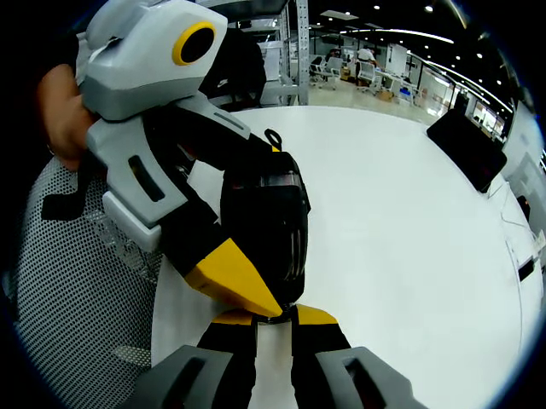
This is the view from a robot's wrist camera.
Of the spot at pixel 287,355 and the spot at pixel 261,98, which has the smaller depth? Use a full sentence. Between the spot at pixel 287,355 and the spot at pixel 261,98, the one closer to the camera is the spot at pixel 287,355.
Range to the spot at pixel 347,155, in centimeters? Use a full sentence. Relative to the camera, the spot at pixel 347,155 sits at a depth of 23.9cm.
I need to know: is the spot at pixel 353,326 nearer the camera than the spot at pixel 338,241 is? yes
